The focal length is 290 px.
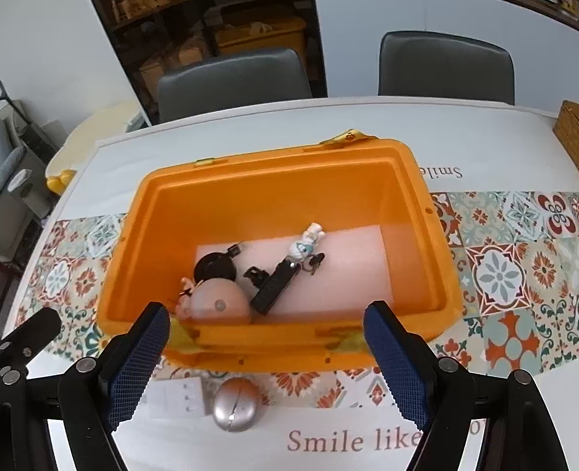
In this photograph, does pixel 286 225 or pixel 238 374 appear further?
pixel 286 225

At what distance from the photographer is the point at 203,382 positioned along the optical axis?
0.298 m

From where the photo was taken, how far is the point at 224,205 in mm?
335

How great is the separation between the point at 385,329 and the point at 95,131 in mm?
1745

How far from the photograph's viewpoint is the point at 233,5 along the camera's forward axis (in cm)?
113.9

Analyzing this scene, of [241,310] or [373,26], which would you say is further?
[373,26]

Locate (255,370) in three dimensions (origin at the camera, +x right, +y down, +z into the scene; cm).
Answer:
(-3.5, 14.9, 29.6)

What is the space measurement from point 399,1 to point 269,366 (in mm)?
1091

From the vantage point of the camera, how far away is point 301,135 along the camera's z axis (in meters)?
0.537

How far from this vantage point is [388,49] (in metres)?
0.538

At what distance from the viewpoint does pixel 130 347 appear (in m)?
0.080

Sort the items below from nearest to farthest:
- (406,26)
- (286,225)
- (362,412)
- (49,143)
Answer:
(362,412), (286,225), (406,26), (49,143)

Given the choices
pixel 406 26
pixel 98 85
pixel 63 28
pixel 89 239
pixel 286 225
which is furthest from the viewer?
pixel 98 85

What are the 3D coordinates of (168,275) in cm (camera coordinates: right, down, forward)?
(-14.1, 4.7, 31.9)

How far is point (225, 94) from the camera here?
2.047 feet

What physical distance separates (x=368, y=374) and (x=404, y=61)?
2.074 feet

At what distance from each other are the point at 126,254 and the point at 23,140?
6.446 feet

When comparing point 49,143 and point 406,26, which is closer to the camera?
point 406,26

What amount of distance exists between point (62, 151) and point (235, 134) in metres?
1.399

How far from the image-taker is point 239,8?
3.659 feet

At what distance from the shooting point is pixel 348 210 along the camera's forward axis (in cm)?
34.6

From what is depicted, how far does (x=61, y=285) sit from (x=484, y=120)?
0.933 meters

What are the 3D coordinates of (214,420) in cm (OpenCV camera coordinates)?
(-7.7, 20.2, 26.3)
